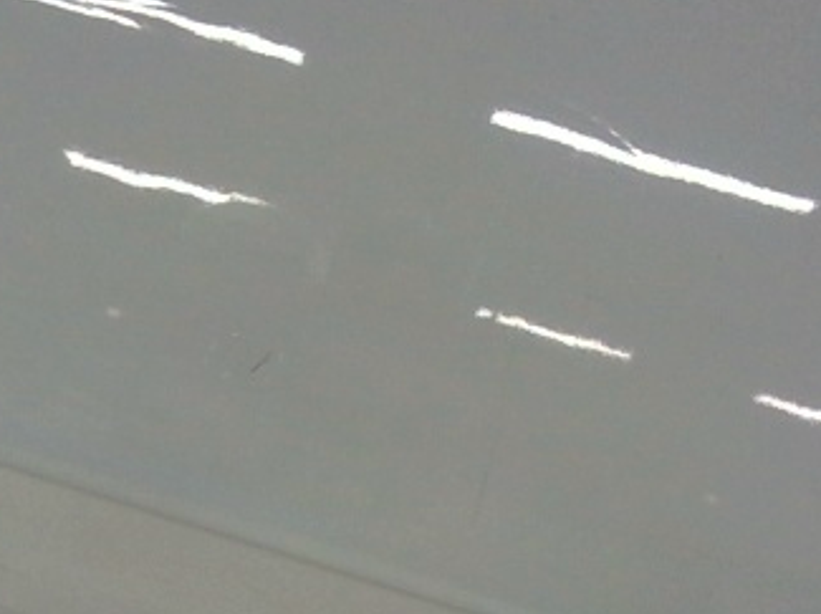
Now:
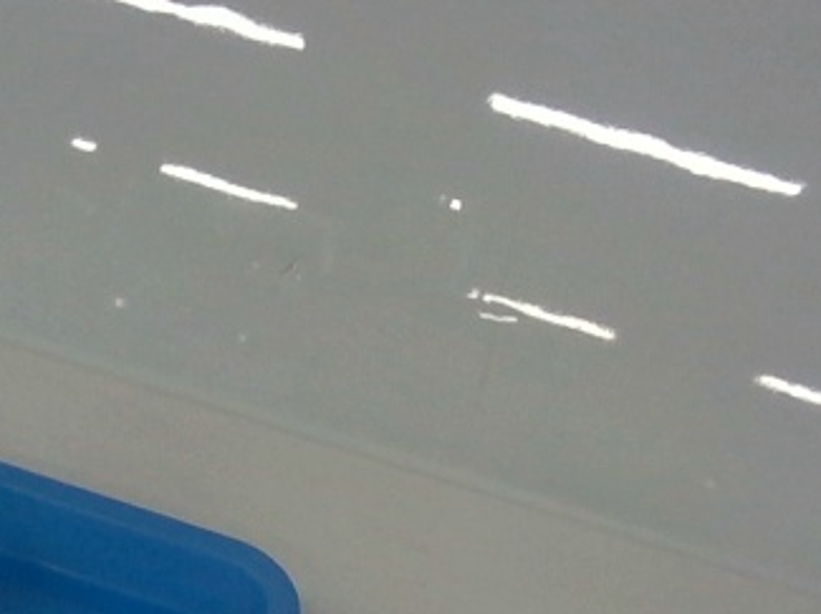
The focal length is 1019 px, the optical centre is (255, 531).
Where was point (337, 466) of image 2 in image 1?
[317, 590]
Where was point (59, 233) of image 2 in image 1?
[3, 322]
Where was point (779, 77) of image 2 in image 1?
out of view
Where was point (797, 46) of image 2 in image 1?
out of view
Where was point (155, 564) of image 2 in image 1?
out of view
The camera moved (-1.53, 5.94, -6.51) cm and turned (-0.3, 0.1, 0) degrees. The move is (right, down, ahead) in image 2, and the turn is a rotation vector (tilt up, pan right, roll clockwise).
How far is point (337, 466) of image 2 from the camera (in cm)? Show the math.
Match in image 1: (317, 590)
Lens distortion: small
With the camera's turn undone = (317, 590) rotated by (0.3, -0.1, 0) degrees = (315, 585)
Disparity in y = 585 - 466 = 119 px
Pixels from centre = 585 - 531 = 54 px
Depth = (focal length * move down - pixels from centre * move ahead) / disparity = (1019 * 5.94 - 54 * (-6.51)) / 119 = (6052.86 - (-351.54)) / 119 = 6404.4 / 119 = 53.8 cm
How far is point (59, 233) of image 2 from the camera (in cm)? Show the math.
Match in image 1: (3, 322)
Lens distortion: small
With the camera's turn undone = (3, 322) rotated by (0.3, -0.1, 0) degrees = (1, 316)
Disparity in y = 316 - 233 = 83 px
Pixels from centre = 316 - 531 = -215 px
Depth = (focal length * move down - pixels from centre * move ahead) / disparity = (1019 * 5.94 - (-215) * (-6.51)) / 83 = (6052.86 - 1399.65) / 83 = 4653.21 / 83 = 56.1 cm
